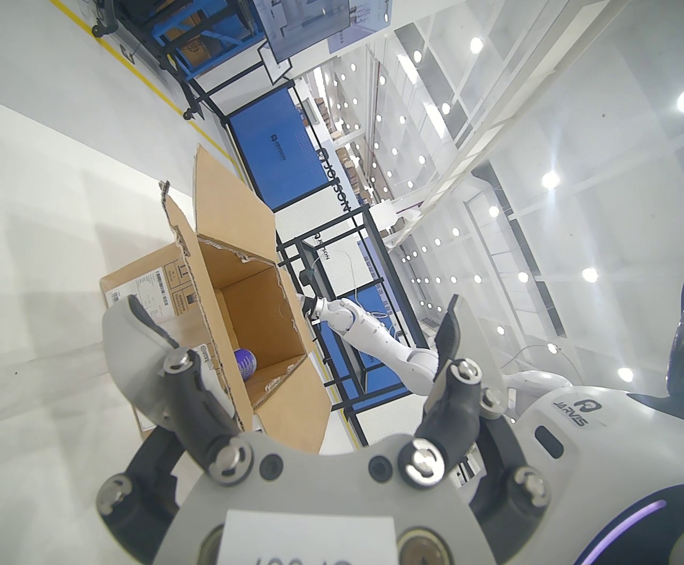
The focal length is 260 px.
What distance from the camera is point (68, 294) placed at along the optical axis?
0.960ft

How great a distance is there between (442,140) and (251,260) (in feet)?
17.649

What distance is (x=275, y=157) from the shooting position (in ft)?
11.095

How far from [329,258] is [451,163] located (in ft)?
10.176

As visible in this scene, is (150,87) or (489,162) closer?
(150,87)

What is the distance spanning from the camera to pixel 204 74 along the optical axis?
9.166 ft

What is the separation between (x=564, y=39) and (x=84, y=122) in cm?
510.3

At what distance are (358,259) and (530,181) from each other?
344.8cm

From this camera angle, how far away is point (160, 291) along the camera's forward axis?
317 millimetres

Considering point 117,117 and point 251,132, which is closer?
point 117,117

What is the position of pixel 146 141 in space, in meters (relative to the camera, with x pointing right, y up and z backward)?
(-1.242, 1.003, -1.687)

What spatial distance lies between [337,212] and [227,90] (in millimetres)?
2034

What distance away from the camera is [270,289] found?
23.91 inches

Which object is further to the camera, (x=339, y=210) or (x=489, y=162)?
(x=489, y=162)

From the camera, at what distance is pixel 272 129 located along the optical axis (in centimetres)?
337.0

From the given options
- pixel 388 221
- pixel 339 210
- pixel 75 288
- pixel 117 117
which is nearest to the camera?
pixel 75 288

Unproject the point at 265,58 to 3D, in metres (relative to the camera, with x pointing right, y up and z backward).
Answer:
(-0.623, 2.311, -2.472)

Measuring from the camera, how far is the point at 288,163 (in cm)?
336.4

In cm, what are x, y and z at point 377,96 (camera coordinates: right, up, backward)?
(102.5, 385.1, -503.5)

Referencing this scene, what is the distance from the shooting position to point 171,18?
1997 mm

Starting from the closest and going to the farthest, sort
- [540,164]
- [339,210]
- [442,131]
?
[339,210], [540,164], [442,131]

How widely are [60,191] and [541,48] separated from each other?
5062 mm

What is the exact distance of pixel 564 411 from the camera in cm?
36.8
